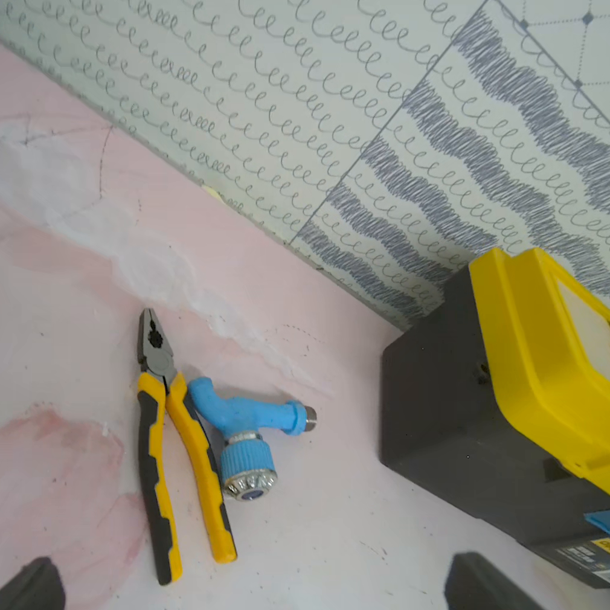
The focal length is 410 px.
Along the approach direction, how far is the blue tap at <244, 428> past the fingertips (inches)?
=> 7.0
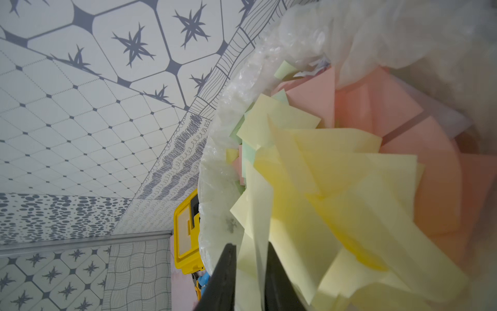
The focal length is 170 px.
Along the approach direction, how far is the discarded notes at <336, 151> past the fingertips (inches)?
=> 1.4
